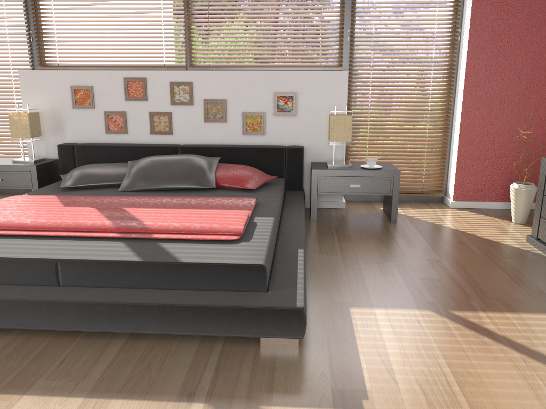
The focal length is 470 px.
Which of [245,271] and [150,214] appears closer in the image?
[245,271]

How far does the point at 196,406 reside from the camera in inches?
62.7

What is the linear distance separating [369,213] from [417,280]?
1.49 metres

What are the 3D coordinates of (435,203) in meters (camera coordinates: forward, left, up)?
(4.49, -1.55, 0.01)

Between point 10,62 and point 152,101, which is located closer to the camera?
point 152,101

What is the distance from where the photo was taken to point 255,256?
6.98 ft

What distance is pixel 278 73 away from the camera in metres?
4.05

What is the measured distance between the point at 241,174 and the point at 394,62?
1816 millimetres

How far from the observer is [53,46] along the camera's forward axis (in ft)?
14.6

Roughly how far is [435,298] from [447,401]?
2.84 ft

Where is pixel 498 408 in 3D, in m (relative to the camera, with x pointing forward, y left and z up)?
(1.59, -0.76, -0.69)

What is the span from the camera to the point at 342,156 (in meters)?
4.18

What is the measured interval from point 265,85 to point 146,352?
9.00ft

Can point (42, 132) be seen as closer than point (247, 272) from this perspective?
No

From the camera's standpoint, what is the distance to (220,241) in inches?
91.9

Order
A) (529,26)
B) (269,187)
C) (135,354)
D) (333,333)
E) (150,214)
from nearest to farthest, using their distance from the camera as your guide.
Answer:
(135,354) < (333,333) < (150,214) < (269,187) < (529,26)

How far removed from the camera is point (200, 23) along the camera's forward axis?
168 inches

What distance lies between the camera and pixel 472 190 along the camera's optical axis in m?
4.28

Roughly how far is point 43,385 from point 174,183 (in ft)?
6.36

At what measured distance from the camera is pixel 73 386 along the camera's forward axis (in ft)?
5.56

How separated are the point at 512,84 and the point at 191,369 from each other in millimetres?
3655

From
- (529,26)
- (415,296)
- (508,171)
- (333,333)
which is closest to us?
(333,333)

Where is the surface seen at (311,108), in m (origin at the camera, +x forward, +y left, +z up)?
(4.10, -0.34, 0.83)
